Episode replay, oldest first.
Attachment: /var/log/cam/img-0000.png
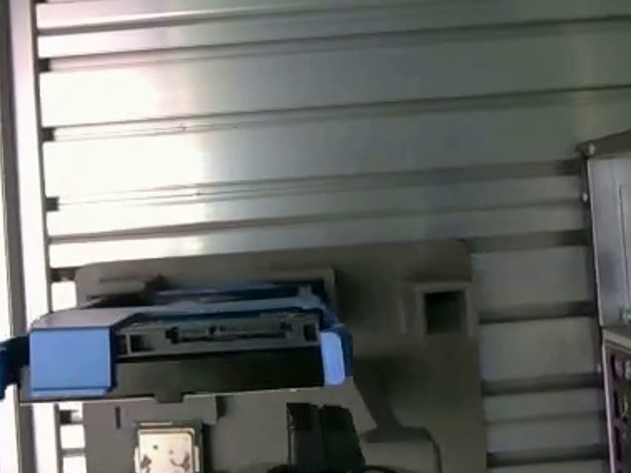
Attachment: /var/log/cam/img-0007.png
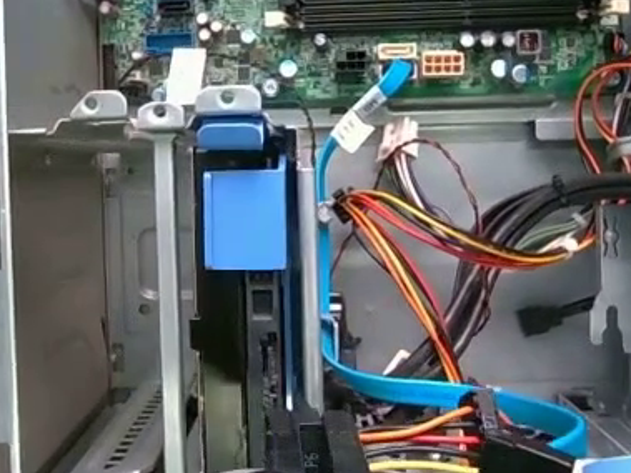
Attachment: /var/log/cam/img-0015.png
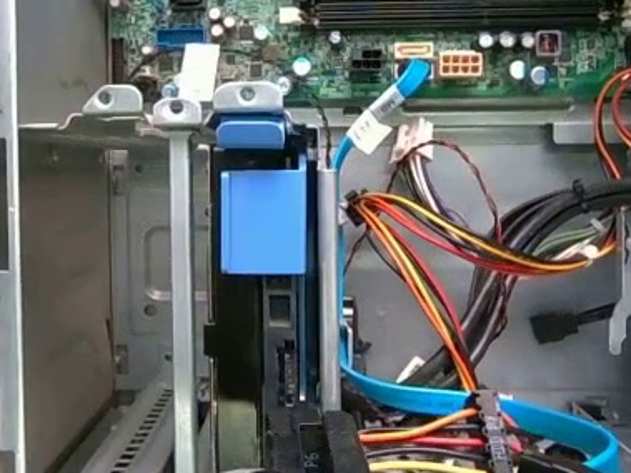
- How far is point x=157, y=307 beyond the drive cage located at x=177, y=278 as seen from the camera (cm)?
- Something like 15.5 cm.
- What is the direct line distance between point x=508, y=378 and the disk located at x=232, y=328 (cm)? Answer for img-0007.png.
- The distance is about 20.3 cm.
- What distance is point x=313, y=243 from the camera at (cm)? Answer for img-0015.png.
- Close to 17.8 cm.
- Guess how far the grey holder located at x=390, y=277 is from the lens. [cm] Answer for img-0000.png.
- Looks like 36.9 cm.
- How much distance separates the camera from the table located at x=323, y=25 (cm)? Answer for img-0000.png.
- Close to 36.6 cm.
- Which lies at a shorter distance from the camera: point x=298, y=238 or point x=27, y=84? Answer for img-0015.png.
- Looks like point x=298, y=238.
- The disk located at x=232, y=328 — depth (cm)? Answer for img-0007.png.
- Looks like 18.0 cm.
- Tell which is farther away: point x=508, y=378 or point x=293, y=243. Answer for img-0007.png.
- Point x=508, y=378 is deeper.
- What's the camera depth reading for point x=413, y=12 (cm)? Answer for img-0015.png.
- Maybe 29.2 cm.
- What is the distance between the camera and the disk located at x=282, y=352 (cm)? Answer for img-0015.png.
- It's roughly 17.4 cm from the lens.
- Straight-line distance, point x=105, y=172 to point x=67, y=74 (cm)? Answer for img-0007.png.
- approx 6.4 cm
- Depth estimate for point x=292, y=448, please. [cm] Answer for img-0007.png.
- Roughly 14.1 cm.
